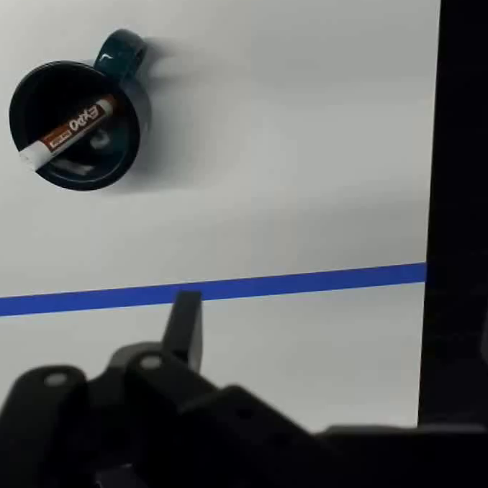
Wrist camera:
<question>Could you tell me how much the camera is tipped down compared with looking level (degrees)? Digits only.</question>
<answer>67</answer>
